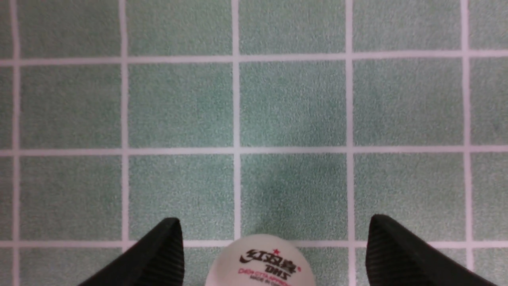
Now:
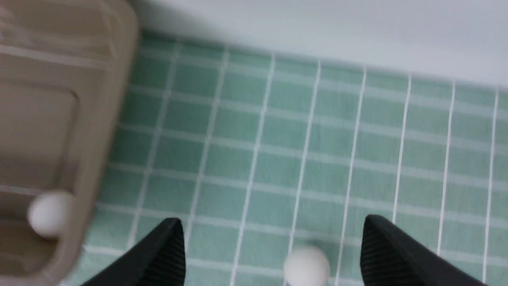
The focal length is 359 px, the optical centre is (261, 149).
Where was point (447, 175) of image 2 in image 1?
out of view
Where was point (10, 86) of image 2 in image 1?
out of view
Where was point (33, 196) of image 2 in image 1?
out of view
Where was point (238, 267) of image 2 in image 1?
out of view
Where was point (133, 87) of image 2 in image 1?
out of view
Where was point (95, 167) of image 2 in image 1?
out of view
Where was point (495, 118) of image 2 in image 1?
out of view
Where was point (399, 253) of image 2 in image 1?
on the gripper
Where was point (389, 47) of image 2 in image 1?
out of view
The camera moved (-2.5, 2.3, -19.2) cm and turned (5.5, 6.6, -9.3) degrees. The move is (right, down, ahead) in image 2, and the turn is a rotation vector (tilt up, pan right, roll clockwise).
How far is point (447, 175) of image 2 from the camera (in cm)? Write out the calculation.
Match in image 1: out of view, so can't triangulate
Depth by eye ≈ 35.5 cm
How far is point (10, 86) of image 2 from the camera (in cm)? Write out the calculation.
Match in image 1: out of view, so can't triangulate
Depth by eye ≈ 33.0 cm
